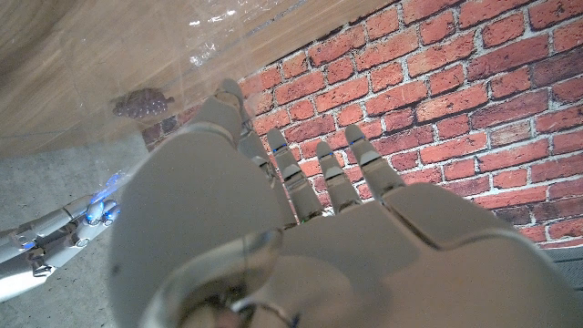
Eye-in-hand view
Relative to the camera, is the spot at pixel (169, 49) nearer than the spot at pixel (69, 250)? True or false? false
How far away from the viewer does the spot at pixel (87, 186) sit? 78.3 cm
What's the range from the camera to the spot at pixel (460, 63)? 59.5 cm
